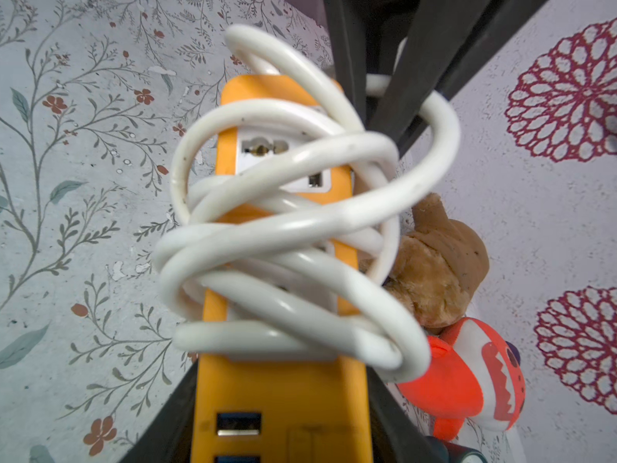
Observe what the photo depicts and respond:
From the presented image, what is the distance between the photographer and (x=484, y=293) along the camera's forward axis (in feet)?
1.855

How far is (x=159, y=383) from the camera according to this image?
19.2cm

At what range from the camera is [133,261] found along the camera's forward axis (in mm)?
205

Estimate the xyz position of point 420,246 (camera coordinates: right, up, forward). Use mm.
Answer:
(139, -17, 345)

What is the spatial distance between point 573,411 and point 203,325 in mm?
650

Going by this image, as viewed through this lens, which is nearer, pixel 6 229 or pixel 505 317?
pixel 6 229

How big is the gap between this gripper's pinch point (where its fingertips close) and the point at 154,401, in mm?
158

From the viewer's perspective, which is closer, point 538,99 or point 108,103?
point 108,103

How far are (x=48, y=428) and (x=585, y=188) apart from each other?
2.343ft

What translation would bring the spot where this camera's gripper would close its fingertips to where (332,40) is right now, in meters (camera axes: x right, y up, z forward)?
(0.018, 0.115, 0.001)

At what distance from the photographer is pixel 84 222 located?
0.625ft

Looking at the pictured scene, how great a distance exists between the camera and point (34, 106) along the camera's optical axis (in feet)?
0.627

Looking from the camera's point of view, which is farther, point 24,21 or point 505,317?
point 505,317

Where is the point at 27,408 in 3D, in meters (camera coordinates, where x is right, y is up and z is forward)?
(-0.174, -0.103, 0.144)

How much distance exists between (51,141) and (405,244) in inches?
14.90

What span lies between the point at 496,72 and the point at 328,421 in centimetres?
71.4

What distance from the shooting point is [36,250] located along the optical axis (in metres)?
0.167

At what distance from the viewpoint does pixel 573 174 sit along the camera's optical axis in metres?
0.482

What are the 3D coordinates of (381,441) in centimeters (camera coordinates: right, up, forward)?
(2.0, -5.5, 7.7)

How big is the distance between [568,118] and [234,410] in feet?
2.174

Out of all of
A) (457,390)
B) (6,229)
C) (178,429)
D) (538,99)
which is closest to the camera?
(178,429)

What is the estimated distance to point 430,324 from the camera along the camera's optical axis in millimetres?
348

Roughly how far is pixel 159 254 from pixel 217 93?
1.037ft

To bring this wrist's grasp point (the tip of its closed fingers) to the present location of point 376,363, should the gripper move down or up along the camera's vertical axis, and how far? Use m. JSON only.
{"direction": "up", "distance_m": 0.017}

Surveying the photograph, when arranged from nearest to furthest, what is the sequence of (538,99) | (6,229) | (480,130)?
1. (6,229)
2. (538,99)
3. (480,130)

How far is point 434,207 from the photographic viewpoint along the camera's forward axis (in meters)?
0.393

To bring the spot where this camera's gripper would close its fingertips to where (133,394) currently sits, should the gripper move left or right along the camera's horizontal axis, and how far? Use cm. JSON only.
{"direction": "left", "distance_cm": 12.0}
